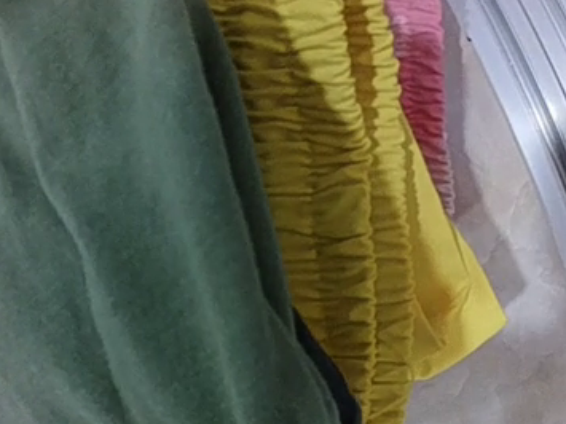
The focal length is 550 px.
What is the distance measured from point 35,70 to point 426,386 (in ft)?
0.589

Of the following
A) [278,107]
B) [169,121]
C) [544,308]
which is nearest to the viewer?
[169,121]

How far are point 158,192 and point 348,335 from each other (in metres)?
0.059

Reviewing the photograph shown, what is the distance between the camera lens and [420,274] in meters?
0.149

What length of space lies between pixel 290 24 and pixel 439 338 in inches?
3.78

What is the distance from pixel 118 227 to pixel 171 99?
3.0 cm

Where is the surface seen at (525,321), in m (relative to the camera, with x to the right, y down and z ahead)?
(0.096, 0.042, 0.198)

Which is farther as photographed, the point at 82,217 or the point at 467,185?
the point at 467,185

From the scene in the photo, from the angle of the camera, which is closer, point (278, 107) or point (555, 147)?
point (278, 107)

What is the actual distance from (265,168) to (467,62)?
0.117 metres

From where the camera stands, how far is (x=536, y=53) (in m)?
0.206

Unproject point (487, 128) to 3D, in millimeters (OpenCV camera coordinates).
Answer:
(79, -34, 202)

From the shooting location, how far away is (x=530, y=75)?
204 mm

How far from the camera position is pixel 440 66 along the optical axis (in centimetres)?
17.5

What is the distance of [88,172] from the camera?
120 millimetres

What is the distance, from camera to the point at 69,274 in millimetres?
132

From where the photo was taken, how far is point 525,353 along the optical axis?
198mm

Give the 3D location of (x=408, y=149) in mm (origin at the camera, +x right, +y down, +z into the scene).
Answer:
(34, -17, 145)

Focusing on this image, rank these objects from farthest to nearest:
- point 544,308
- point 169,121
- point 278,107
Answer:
point 544,308 > point 278,107 > point 169,121

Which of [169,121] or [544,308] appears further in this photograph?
[544,308]

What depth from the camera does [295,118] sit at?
0.435 feet

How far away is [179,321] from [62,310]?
0.041 metres

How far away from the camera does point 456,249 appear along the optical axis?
0.151m
